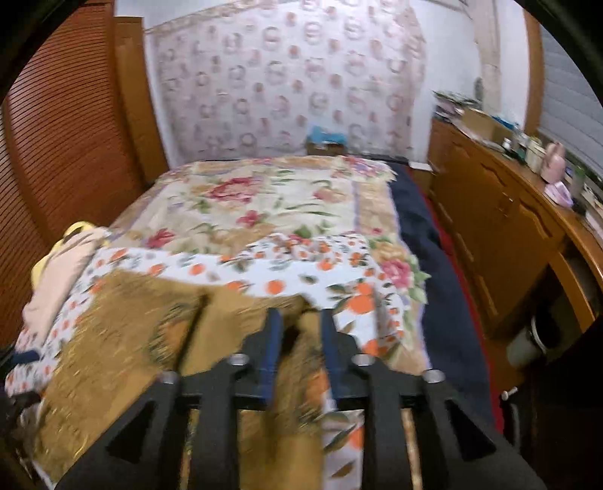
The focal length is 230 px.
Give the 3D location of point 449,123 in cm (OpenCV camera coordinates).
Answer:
(105.5, -96.2, 120.7)

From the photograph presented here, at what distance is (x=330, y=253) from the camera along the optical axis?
0.604m

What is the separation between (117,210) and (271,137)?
4.149ft

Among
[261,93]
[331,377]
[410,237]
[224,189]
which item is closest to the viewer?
[331,377]

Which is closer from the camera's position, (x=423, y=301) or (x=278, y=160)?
(x=423, y=301)

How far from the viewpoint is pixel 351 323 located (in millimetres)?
196

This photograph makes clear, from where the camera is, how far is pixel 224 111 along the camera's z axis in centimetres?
153.1

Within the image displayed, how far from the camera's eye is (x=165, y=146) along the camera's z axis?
175.5cm

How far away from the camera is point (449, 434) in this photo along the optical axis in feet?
0.130

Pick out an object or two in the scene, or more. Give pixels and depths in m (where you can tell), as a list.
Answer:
- dark blue blanket (422, 234): 0.673 m
- cloth (132, 332)
- floral bedspread (264, 196): 0.897 m

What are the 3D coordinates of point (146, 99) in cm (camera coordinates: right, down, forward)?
(-127.3, -132.3, 129.0)

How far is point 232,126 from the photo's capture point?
5.326 feet

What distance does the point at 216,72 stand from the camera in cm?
130.1

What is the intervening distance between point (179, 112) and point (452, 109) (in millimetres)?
2136

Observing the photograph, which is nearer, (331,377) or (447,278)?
(331,377)

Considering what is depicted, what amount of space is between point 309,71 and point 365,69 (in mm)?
400

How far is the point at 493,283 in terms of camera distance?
88.1cm

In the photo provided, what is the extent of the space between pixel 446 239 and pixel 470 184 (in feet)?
2.448
